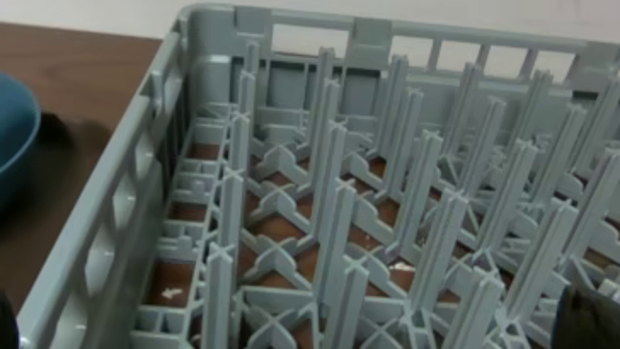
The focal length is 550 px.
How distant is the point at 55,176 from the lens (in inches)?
14.93

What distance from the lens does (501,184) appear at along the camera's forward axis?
1.107 ft

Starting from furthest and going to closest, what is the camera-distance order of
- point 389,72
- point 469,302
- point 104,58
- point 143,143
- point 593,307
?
point 104,58, point 389,72, point 143,143, point 469,302, point 593,307

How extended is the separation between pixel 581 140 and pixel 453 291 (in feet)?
0.605

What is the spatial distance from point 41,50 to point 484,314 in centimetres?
49.6

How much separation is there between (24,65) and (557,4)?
0.545m

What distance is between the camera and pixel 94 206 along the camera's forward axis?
0.698 feet

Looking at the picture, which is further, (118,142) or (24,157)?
(24,157)

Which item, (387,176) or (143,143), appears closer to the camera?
(143,143)

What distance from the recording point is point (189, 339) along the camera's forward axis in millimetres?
275

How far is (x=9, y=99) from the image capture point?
37.7 cm

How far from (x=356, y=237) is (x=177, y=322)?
0.444 feet

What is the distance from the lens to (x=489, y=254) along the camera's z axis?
1.145ft

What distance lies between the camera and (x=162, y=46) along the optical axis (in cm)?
34.3

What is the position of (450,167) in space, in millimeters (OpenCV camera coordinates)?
(103, -6, 419)

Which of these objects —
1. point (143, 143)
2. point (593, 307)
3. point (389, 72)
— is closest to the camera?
point (593, 307)

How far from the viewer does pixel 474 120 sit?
0.433 m

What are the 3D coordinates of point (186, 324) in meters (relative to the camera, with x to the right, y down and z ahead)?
(-0.062, 0.074, 0.278)

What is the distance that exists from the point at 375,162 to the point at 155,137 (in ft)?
0.646

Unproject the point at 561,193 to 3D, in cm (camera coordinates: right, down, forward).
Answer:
(18.0, 1.3, 41.1)

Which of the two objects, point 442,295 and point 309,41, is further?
point 309,41

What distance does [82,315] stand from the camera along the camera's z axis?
0.209 metres

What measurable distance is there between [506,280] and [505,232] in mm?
32
